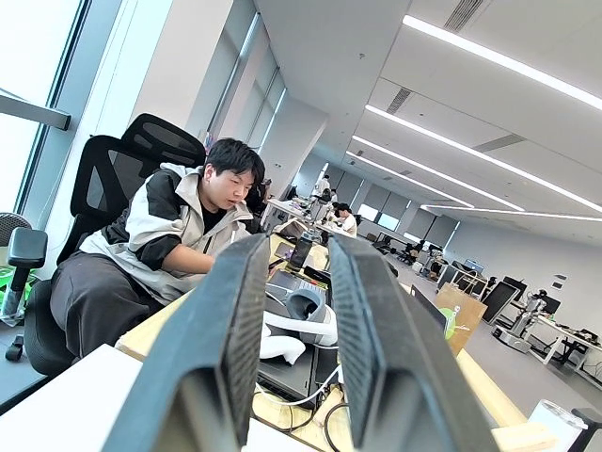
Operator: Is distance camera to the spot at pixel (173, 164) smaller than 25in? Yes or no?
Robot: no
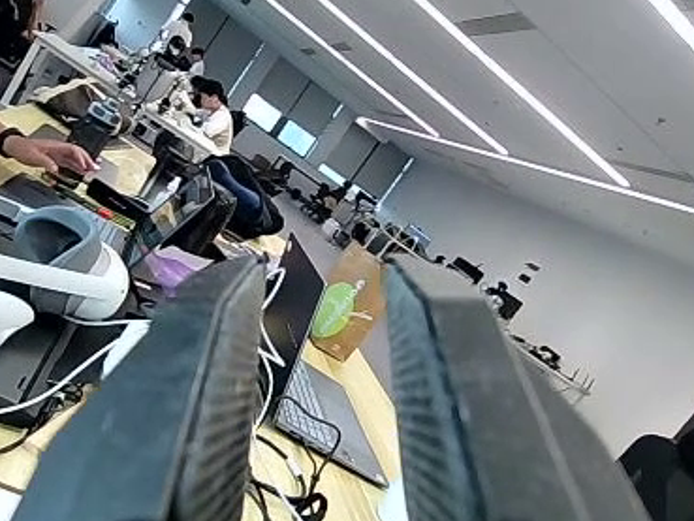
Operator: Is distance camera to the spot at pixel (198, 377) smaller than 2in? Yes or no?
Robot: no
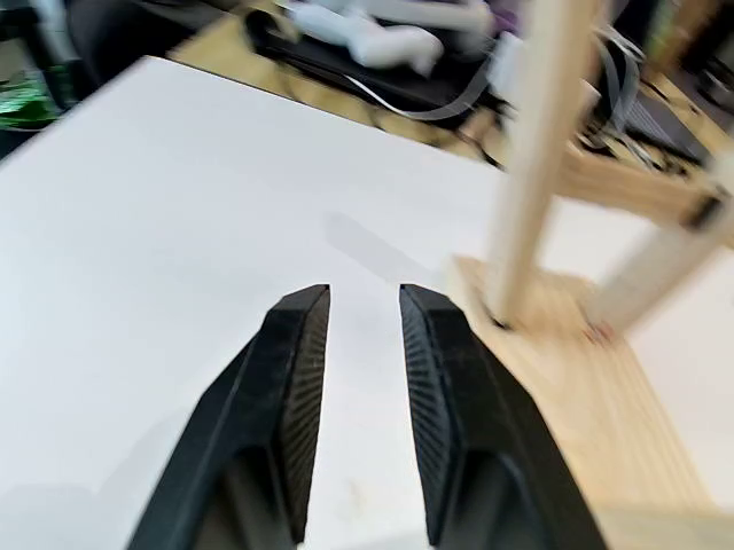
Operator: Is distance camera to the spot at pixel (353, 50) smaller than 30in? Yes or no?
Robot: yes
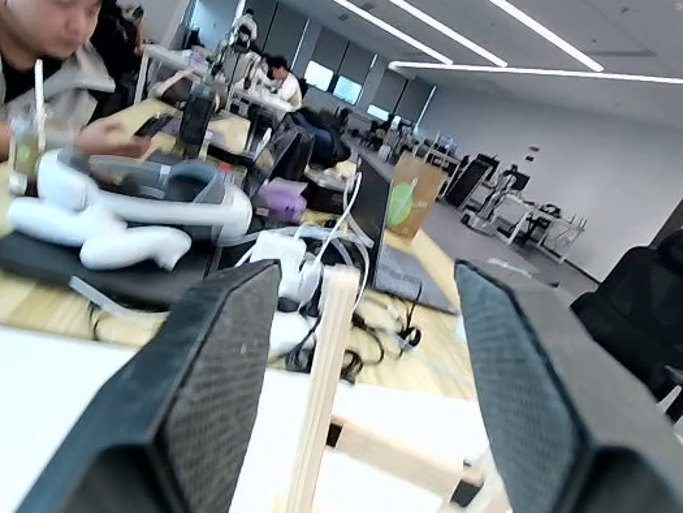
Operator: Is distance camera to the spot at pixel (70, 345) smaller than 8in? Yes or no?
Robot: no
